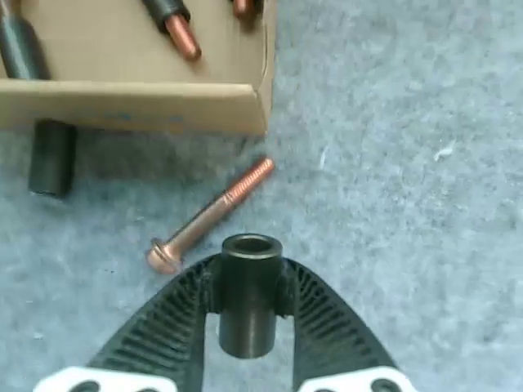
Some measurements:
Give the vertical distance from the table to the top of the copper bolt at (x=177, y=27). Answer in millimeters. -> 16 millimetres
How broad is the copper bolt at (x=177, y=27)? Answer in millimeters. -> 11 millimetres
